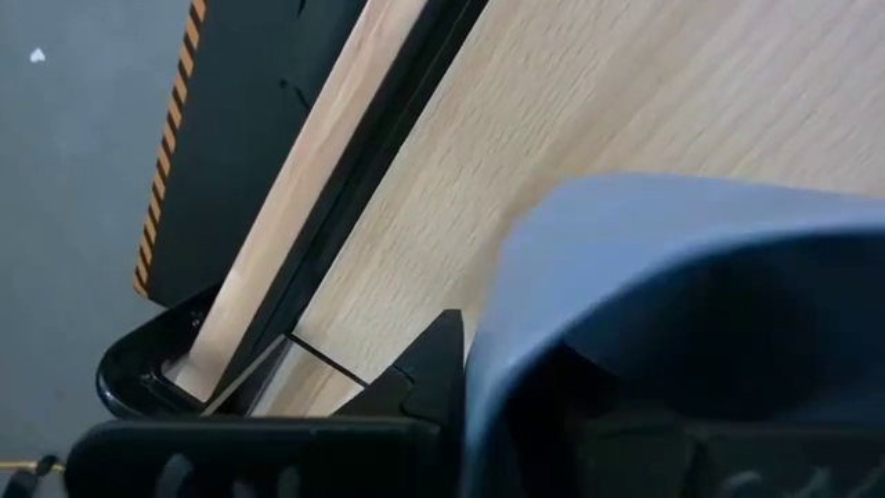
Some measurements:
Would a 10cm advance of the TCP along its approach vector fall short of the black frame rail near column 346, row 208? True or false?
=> false
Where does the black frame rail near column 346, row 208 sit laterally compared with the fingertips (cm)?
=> 4.7cm left
